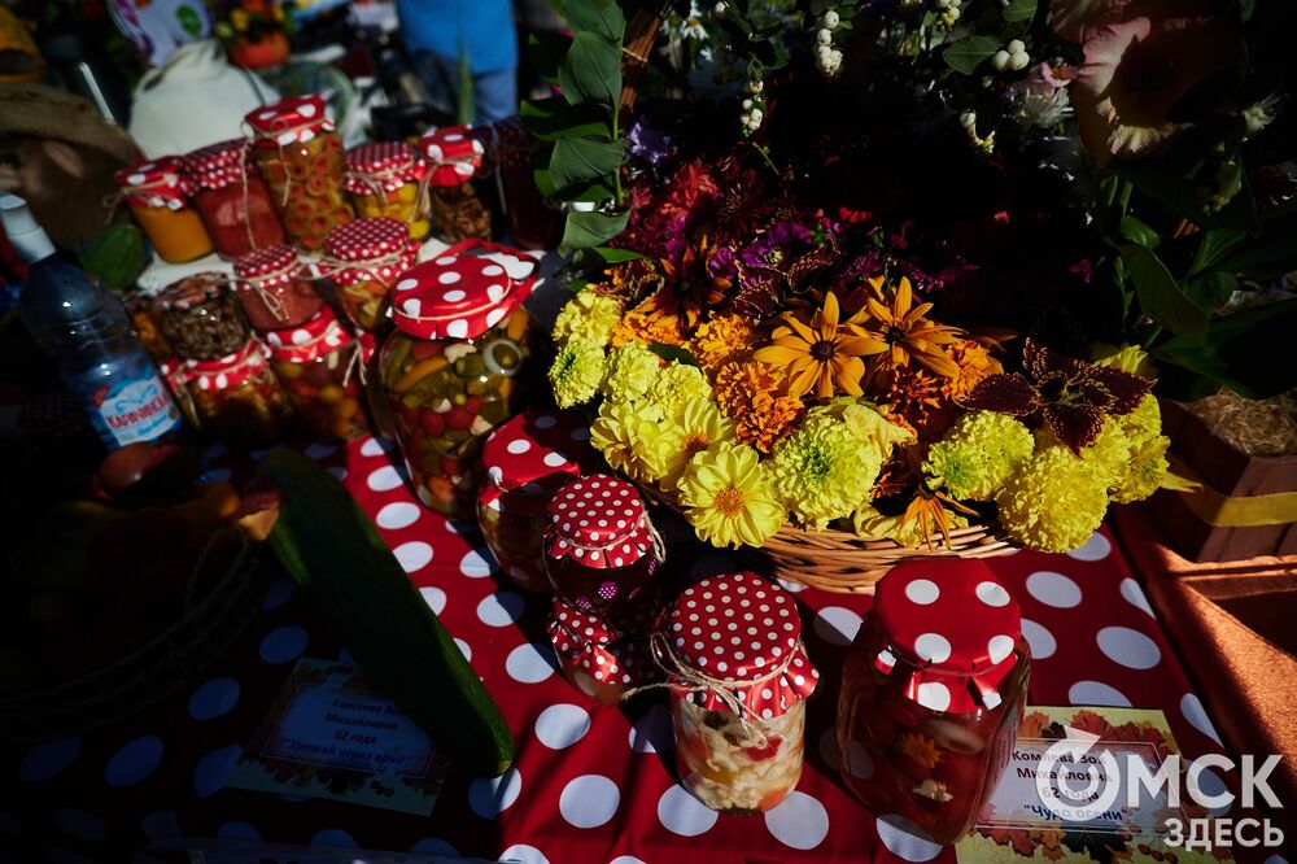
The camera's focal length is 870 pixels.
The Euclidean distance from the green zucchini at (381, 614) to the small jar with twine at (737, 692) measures 31.9 centimetres.
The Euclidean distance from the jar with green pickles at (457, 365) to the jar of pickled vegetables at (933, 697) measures 46.1 centimetres.
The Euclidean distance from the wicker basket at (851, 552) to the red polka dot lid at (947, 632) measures 12.7 centimetres.
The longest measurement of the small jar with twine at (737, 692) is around 14.6 centimetres.
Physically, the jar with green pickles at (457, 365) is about 23.5 centimetres in length.
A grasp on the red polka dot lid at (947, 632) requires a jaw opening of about 9.5 centimetres.
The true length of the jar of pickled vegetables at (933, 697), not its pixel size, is 16.5 centimetres.
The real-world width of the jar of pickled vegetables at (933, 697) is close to 10.8 centimetres.
